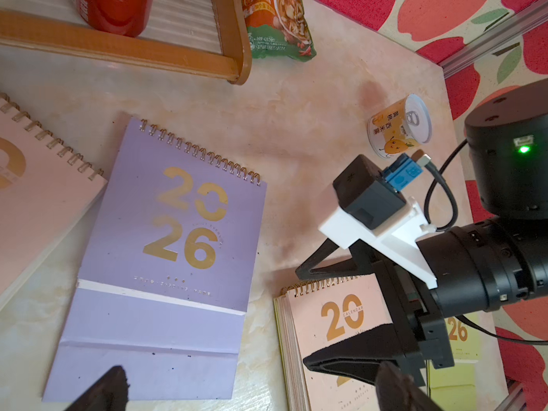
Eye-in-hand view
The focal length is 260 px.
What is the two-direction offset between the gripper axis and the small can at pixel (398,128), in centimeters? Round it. Shift 23 cm right and 4 cm up.
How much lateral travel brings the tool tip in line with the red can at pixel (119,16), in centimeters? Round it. Close to 11 cm left.
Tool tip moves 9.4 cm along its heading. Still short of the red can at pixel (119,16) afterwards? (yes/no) yes
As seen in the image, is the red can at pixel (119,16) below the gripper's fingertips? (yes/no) No.
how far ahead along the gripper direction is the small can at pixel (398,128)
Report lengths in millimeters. Still 351 mm.
